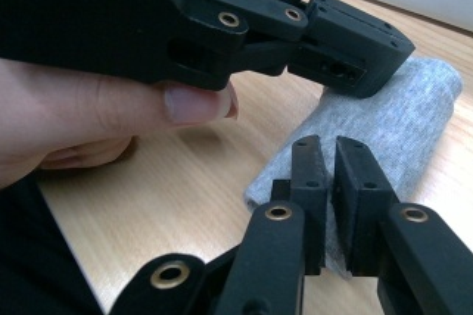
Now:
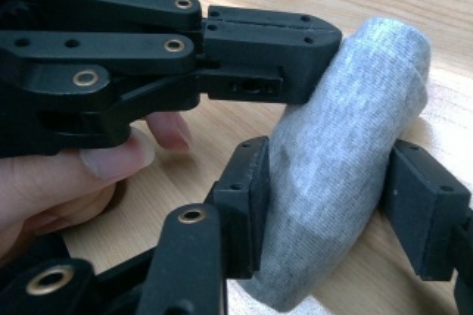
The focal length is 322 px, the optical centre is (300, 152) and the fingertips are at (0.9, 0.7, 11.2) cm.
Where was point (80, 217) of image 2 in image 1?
[93, 160]
